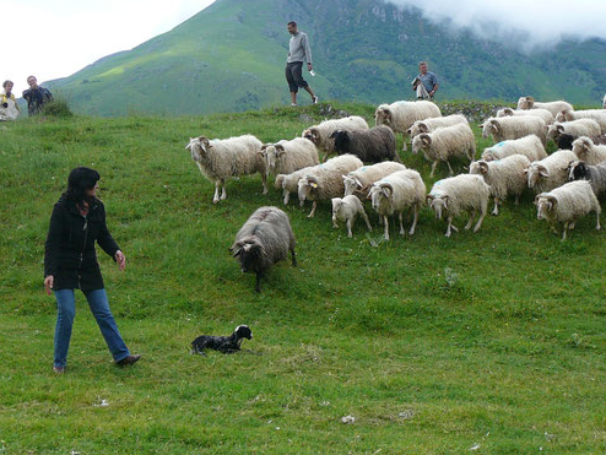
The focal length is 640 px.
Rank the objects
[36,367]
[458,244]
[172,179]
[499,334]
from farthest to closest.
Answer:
[172,179] > [458,244] > [499,334] > [36,367]

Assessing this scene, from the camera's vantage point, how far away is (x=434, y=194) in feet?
47.8

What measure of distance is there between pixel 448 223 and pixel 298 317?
16.8ft

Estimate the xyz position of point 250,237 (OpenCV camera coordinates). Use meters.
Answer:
(-1.00, 0.19, 12.37)

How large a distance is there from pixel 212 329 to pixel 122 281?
9.07 feet

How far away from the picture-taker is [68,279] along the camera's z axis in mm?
8426

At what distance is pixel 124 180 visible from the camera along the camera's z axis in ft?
56.0

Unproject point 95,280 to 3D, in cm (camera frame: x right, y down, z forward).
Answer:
(-273, 70, 861)

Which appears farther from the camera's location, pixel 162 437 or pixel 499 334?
pixel 499 334

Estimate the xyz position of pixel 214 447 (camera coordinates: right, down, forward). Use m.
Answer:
(-0.86, 2.15, 6.30)

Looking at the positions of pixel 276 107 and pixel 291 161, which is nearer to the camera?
pixel 291 161

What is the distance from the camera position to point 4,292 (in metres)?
12.3

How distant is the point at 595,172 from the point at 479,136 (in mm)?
7018

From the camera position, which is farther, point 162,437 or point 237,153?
point 237,153

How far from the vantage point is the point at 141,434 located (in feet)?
21.3

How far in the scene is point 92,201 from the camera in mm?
8513

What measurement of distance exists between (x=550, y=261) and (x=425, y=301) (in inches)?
142

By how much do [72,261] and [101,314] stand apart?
78 cm

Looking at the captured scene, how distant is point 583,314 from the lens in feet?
37.7

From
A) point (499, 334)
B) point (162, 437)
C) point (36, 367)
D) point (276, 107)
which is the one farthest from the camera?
point (276, 107)

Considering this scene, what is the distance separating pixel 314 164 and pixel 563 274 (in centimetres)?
701

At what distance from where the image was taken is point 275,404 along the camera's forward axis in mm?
7683

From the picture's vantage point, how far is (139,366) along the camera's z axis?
894 cm
